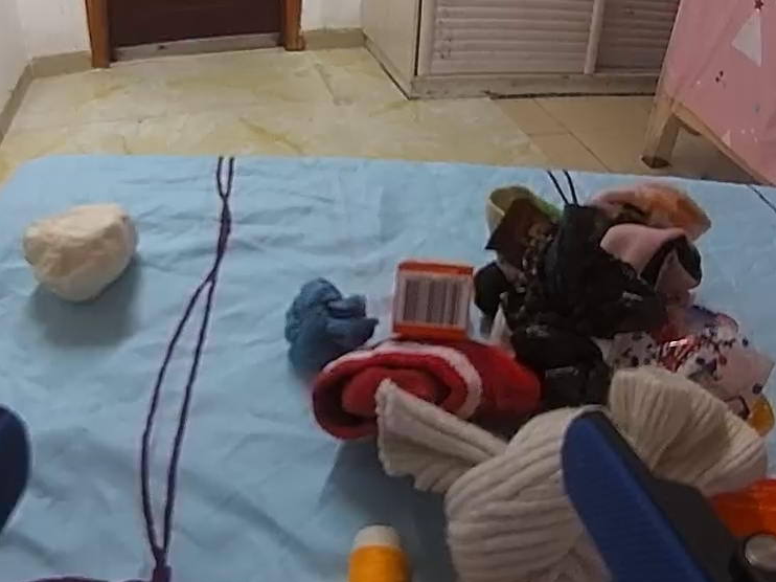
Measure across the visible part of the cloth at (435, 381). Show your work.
Actual size ≈ 7.2 cm
Opposite edges: (312, 398), (527, 369)
Apparent size = sqrt((527 - 312)^2 + (398 - 369)^2) = 217 px
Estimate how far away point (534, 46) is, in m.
2.218
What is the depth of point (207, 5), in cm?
254.6
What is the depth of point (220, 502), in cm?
20.2
